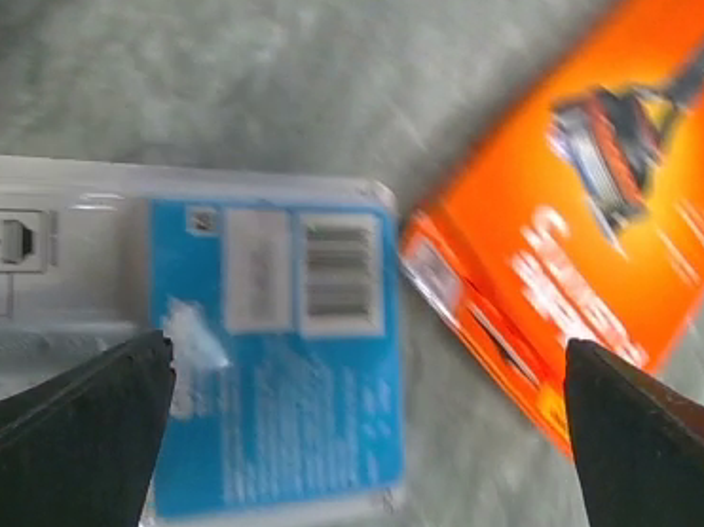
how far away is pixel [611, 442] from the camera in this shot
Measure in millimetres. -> 114 millimetres.
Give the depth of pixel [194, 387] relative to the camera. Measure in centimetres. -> 18.6 centimetres.
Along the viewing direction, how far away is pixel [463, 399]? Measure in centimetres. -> 24.7 centimetres.
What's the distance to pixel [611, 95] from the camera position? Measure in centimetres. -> 26.0 centimetres.
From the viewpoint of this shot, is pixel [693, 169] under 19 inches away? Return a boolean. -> True
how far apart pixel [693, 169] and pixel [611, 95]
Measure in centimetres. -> 4.6 centimetres.
